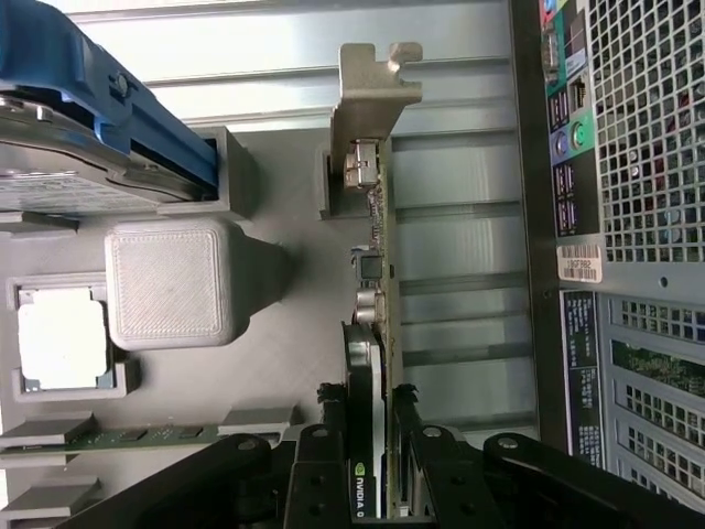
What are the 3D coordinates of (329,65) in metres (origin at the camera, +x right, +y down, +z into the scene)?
(-0.012, -0.111, 0.235)

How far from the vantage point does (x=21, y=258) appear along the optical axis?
22.8 cm

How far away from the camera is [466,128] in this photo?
9.34 inches

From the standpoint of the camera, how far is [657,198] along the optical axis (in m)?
0.152

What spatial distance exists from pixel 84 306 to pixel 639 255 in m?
0.252

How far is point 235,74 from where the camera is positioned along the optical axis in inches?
9.31

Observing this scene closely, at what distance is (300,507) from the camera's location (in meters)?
0.076

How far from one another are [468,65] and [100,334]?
0.240 meters

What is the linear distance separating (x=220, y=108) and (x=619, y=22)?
0.189 metres

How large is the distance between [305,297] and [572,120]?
0.156 meters

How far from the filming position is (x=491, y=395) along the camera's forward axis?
0.242 metres

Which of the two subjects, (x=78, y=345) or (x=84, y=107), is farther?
(x=78, y=345)

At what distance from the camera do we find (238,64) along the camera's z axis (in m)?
0.236

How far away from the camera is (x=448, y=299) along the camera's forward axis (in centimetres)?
24.0

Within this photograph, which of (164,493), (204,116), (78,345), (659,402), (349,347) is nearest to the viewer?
(164,493)

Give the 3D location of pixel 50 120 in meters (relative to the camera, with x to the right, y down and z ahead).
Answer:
(-0.065, -0.032, 0.093)

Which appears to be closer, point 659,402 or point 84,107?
point 84,107

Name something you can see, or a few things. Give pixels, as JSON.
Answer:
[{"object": "thin board", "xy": [378, 238]}]
